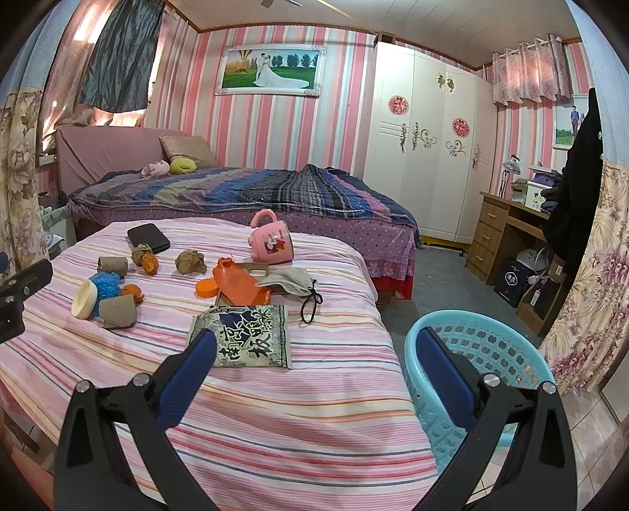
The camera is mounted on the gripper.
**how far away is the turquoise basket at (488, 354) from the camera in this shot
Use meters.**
0.320 m

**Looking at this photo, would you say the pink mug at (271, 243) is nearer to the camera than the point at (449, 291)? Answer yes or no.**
yes

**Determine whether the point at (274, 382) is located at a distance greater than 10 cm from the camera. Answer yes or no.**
yes

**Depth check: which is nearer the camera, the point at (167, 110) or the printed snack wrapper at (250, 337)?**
the printed snack wrapper at (250, 337)

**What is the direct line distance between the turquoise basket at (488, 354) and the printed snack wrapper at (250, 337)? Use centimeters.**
39.0 cm

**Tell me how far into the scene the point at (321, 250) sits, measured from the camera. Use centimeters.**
52.4 cm

